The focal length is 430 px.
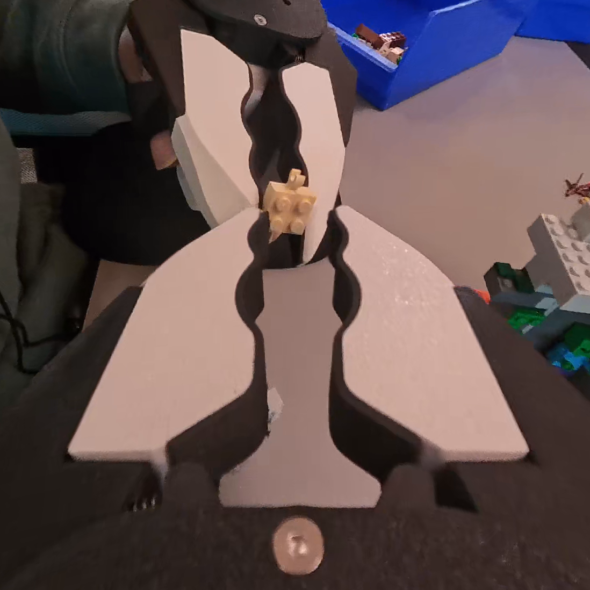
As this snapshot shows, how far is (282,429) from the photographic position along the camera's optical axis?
9.13 inches

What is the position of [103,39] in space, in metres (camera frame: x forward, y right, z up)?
(0.228, -0.108, 0.145)

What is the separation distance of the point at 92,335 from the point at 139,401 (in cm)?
2.0

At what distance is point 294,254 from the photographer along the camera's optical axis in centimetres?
15.8

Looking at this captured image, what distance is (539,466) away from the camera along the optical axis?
6.5 cm

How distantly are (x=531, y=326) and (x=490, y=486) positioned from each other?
205mm

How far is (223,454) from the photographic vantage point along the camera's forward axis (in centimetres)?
7.5

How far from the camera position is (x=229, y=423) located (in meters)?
0.07

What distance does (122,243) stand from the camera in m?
0.26

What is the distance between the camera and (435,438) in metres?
0.07

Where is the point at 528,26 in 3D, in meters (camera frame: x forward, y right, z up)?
(0.559, 0.327, 0.377)

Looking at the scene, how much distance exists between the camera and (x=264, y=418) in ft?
0.26

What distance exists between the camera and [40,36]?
9.55 inches

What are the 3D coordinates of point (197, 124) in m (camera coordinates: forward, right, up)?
(0.144, -0.034, 0.060)

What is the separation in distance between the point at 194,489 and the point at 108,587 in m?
0.01
